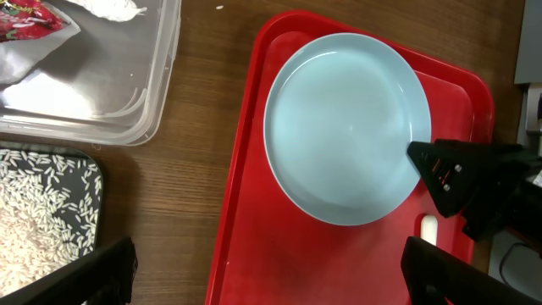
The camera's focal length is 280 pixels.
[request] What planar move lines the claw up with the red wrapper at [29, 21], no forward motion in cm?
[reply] 15.5 centimeters left; 7.1 centimeters up
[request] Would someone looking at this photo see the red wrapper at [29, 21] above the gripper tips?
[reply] yes
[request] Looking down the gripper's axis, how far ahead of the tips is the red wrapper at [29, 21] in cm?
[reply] 12.4 centimeters
